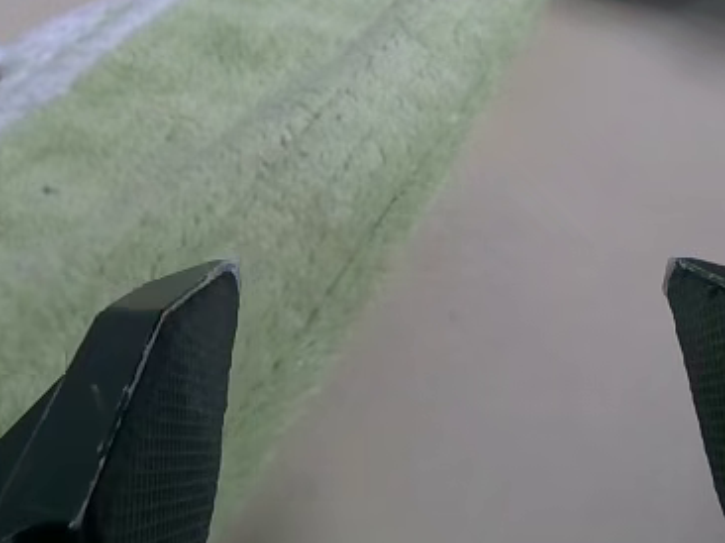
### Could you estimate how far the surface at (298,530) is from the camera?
It's about 0.143 m away.

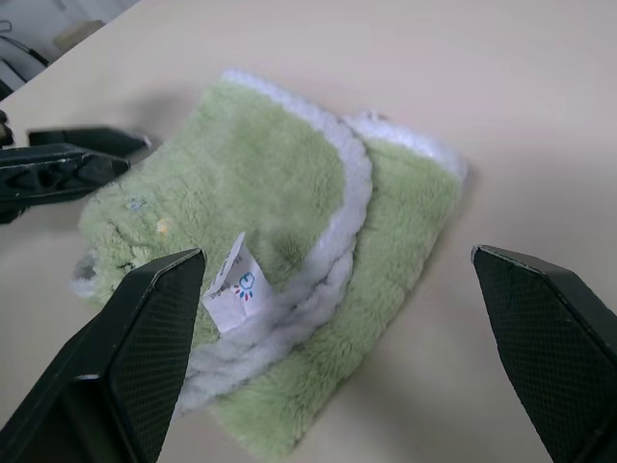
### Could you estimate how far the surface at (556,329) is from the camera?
It's about 0.068 m away.

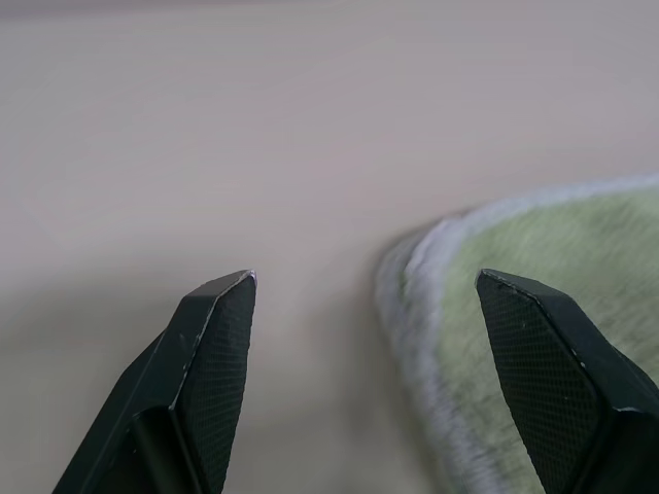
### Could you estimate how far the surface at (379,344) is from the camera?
It's about 0.131 m away.

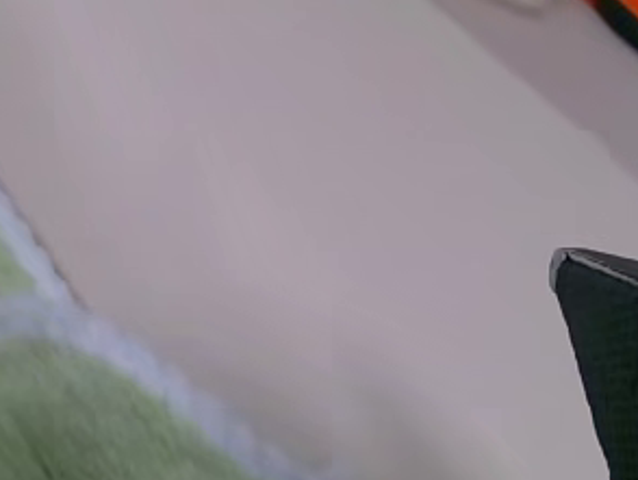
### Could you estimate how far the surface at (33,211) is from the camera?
It's about 0.221 m away.

